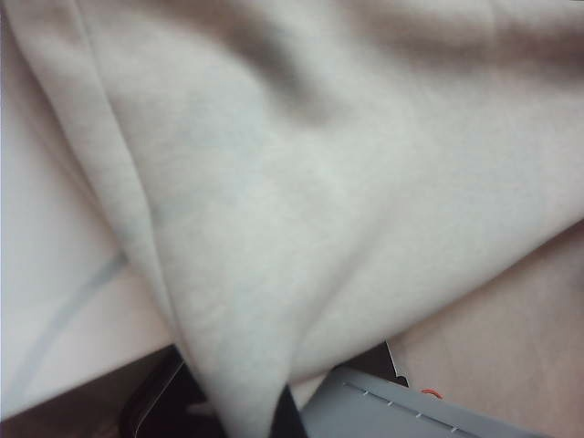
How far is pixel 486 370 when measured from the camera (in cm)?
113.5

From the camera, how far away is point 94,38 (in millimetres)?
113

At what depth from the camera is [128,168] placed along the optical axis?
0.115 meters

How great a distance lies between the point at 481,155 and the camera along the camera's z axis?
164mm

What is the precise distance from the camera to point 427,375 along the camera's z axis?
1059mm

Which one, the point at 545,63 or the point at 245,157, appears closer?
the point at 245,157

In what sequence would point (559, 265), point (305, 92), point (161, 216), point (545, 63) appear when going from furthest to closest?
point (559, 265) → point (545, 63) → point (305, 92) → point (161, 216)

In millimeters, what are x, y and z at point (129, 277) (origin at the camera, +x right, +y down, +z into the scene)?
(-51, 17, 125)

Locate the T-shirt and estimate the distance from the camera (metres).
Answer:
(275, 210), 0.125 metres

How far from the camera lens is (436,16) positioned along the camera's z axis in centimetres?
15.1

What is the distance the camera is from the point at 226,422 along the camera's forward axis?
0.078 metres

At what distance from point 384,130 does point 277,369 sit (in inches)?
3.50

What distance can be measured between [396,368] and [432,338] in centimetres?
12.6

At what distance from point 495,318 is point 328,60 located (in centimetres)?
118.7

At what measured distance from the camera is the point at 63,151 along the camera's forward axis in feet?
0.375

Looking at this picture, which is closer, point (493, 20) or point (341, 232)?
point (341, 232)

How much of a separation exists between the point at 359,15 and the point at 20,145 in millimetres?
113

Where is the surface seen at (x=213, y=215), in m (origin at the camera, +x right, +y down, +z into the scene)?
(-0.024, -0.001, 0.117)
